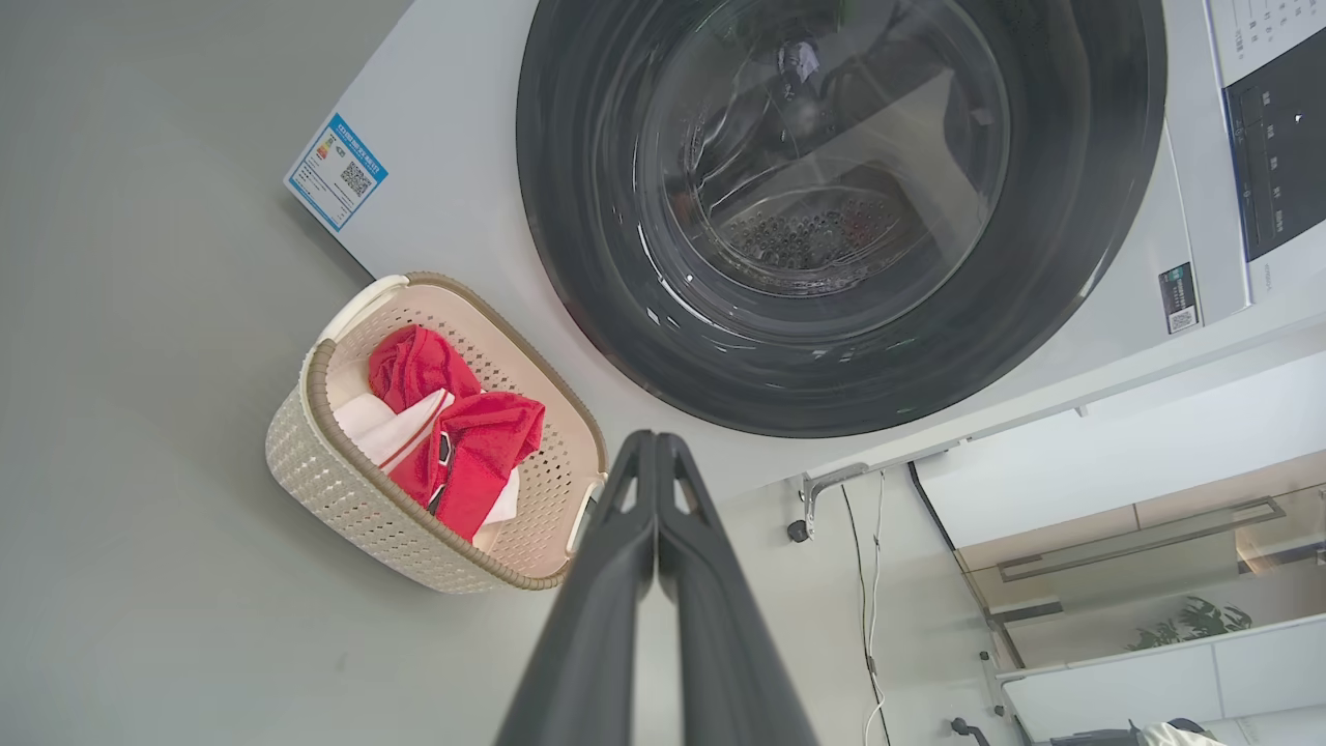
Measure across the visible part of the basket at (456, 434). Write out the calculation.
True size: about 24.0 cm
Edges: (375, 557), (521, 338)
Size in pixels = sqrt((521 - 375)^2 + (557 - 338)^2) = 263 px
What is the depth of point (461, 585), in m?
0.435
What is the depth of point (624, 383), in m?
0.558
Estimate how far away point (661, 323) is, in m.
0.464
